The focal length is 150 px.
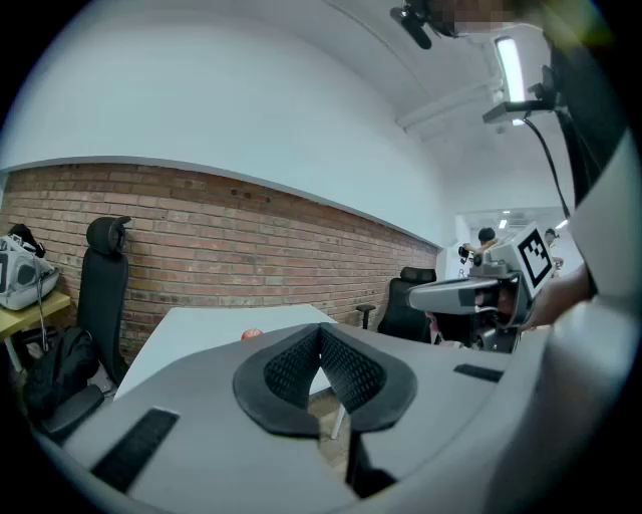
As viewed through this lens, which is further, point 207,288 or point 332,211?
point 332,211

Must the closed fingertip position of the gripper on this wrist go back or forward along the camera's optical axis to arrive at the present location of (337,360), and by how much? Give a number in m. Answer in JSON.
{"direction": "back", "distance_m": 0.023}

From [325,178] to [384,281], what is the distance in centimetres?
114.3

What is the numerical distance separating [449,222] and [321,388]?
11.409 ft

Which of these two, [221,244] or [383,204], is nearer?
[221,244]

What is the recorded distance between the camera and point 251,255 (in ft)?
2.532

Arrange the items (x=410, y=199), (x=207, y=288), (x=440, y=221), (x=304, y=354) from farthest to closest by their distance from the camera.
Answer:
(x=440, y=221) → (x=410, y=199) → (x=207, y=288) → (x=304, y=354)

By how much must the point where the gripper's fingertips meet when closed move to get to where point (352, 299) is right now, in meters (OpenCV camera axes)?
(0.257, 0.319, 1.103)

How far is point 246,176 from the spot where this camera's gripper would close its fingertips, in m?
0.759

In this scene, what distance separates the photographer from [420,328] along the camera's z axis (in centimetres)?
107.9

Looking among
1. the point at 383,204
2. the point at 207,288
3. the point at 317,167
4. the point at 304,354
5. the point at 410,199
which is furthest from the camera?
the point at 410,199

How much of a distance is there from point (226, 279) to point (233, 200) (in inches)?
16.29

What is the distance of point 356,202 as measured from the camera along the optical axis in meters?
1.001

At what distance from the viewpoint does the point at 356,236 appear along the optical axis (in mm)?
1200

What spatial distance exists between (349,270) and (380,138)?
4.226 ft

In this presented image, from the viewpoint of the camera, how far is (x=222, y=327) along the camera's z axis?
52.7 centimetres

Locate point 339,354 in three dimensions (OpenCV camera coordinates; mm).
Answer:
(12, 64, 86)

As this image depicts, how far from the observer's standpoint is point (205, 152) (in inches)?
19.35

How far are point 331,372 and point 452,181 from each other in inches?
153.30

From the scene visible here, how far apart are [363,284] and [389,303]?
0.372 m

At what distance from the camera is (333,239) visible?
1.074 meters

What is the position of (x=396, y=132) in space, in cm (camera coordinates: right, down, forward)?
(88.4, -143.1, 136.3)

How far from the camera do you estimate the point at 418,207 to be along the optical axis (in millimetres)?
1620

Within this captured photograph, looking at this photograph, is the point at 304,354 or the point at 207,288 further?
the point at 207,288

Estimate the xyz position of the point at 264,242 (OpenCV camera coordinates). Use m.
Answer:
(-0.312, -0.069, 0.809)

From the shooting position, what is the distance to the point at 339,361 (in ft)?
0.278

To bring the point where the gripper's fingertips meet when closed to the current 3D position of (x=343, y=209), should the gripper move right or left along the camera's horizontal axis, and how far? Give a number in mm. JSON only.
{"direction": "right", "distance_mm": 152}
